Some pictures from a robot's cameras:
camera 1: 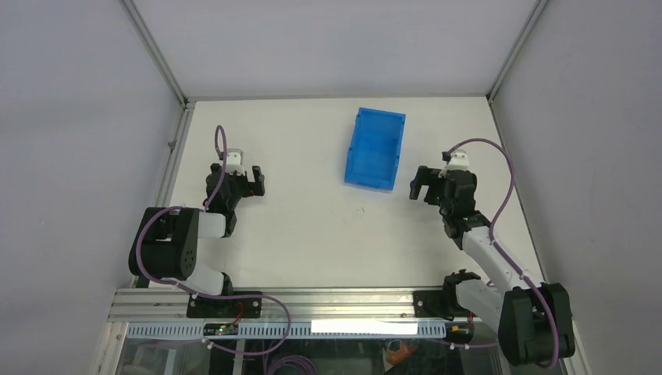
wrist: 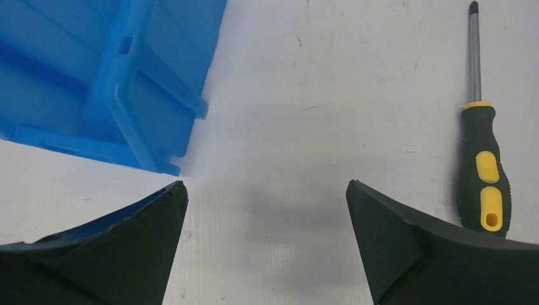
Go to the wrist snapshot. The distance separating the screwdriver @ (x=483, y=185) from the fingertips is 0.149 m.
